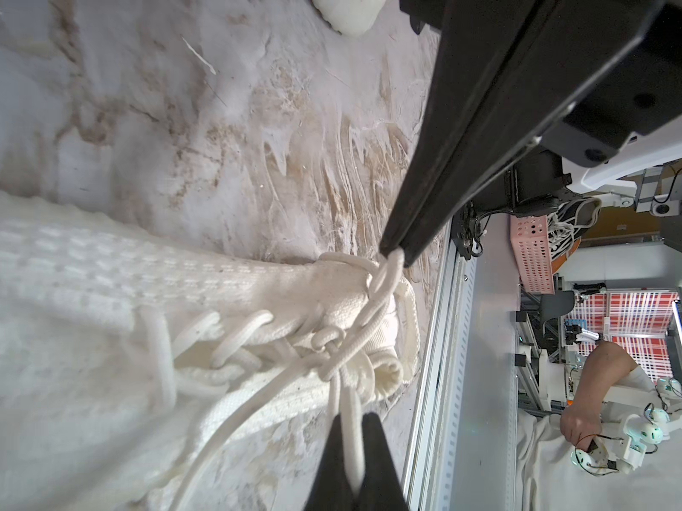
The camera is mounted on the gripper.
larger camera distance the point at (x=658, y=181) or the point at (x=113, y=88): The point at (x=658, y=181).
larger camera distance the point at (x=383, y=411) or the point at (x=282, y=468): The point at (x=383, y=411).
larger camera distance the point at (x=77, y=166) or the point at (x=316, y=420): The point at (x=316, y=420).
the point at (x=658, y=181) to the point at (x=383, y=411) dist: 82.1 centimeters.
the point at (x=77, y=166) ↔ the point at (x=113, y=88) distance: 3.5 centimeters.
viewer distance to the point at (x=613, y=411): 68.4 centimeters.
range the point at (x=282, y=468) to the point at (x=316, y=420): 3.1 centimeters.
